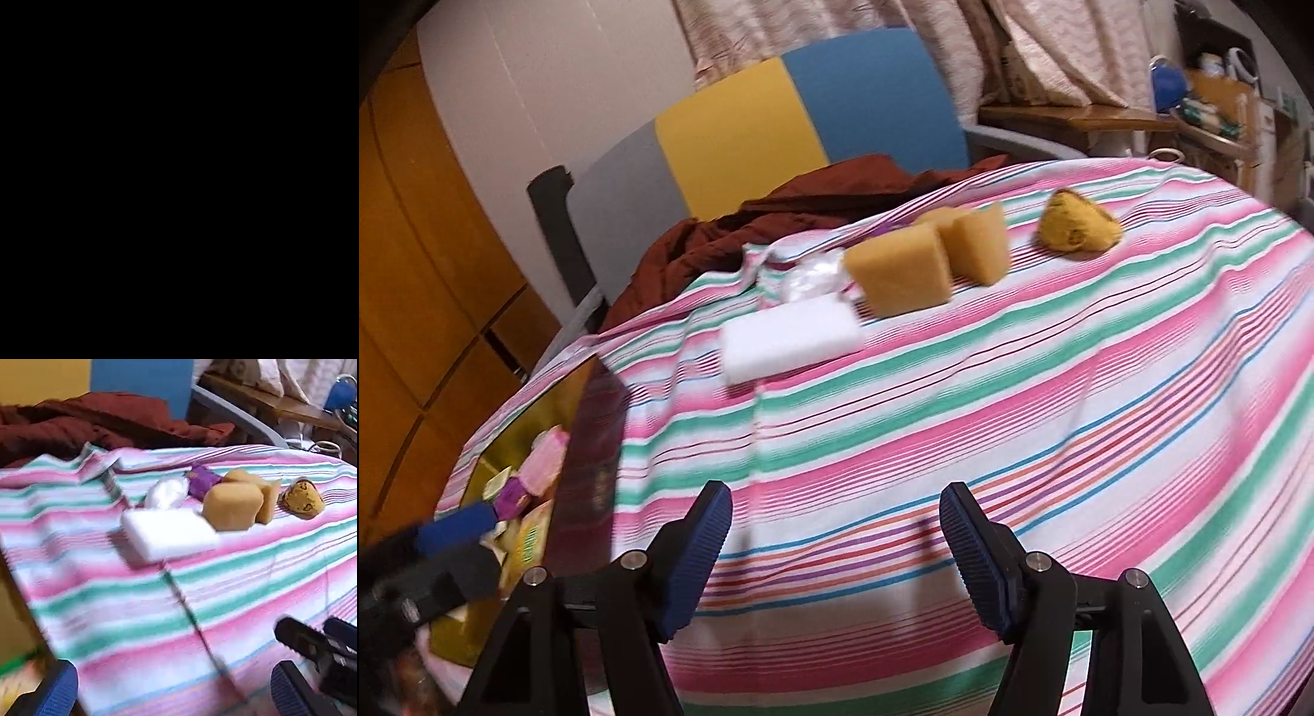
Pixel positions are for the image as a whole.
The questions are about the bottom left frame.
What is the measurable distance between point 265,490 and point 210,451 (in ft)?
0.469

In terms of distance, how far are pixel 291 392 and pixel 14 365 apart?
1.176 meters

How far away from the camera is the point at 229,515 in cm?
34.1

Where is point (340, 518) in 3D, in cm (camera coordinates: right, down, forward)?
(28.5, -4.2, 48.0)

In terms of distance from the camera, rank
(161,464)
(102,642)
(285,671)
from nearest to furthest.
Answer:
(285,671) < (102,642) < (161,464)

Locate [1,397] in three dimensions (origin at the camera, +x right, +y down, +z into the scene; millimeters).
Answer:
(-496, -421, 696)

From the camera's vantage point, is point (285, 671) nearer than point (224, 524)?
Yes

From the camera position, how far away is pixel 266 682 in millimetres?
211

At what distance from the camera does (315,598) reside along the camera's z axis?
30.6 centimetres

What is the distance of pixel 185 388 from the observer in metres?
0.990

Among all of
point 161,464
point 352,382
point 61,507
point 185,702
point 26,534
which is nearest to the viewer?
point 185,702

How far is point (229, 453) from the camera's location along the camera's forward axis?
0.502 meters

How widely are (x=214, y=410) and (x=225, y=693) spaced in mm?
929

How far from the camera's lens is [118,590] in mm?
249

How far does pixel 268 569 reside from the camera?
323 mm

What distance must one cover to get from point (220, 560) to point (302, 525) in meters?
0.179

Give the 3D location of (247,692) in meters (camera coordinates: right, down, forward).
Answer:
(0.052, 0.114, 0.201)

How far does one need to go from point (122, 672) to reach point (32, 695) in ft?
0.409

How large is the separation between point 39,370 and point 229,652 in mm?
877

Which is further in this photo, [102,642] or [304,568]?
[304,568]

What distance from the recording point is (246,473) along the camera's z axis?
0.405 m

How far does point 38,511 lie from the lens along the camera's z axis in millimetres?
311

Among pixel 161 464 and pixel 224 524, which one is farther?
pixel 161 464
